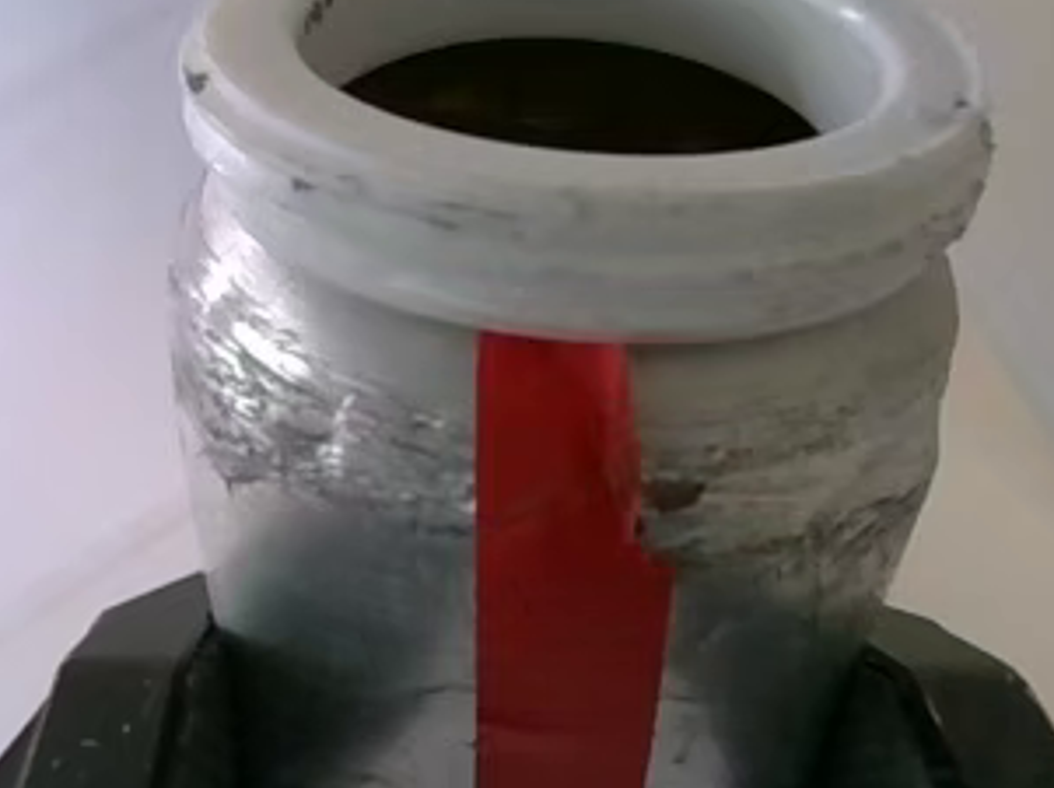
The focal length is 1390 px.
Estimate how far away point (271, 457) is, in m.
0.07
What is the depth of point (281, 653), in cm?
7.9
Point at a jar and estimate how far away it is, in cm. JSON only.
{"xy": [583, 197], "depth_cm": 5.8}
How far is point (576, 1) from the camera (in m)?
0.08
